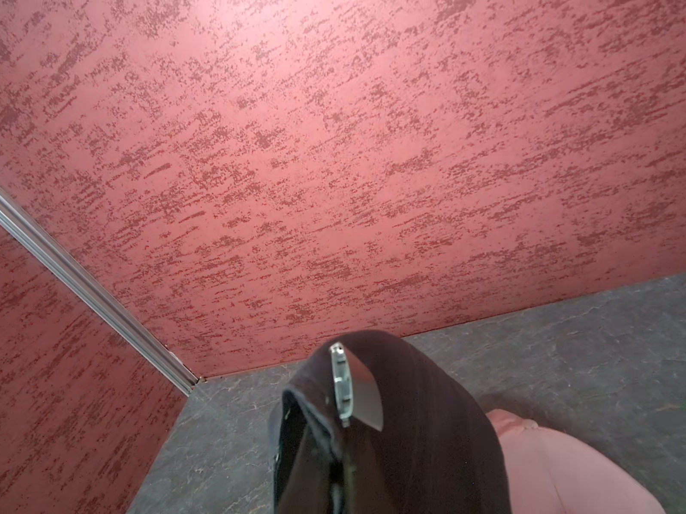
is the pink cap at x=555, y=468 further away than 0.1 meters from cam
A: Yes B: No
A
Give the depth of the metal buckle at x=340, y=387 relative to the camera.
A: 0.08 meters B: 0.04 meters C: 0.17 meters
A
Not the pixel distance, the real one: how far is the pink cap at x=555, y=468 from the metal buckle at x=340, y=387?
A: 0.23 meters B: 0.36 meters
B
i need the depth for point x=76, y=379
A: 1.20 meters B: 2.36 meters C: 0.31 meters D: 0.61 meters
D
How far is point x=59, y=443 away from point x=14, y=58?
A: 0.63 meters B: 0.20 meters C: 0.36 meters D: 1.12 meters
A
How far are point x=528, y=273 and point x=406, y=270 from each other?
A: 0.20 meters B: 0.32 meters
A
Please tell me whether point x=655, y=225 or point x=229, y=378 is farther from the camera.
A: point x=229, y=378 B: point x=655, y=225
A
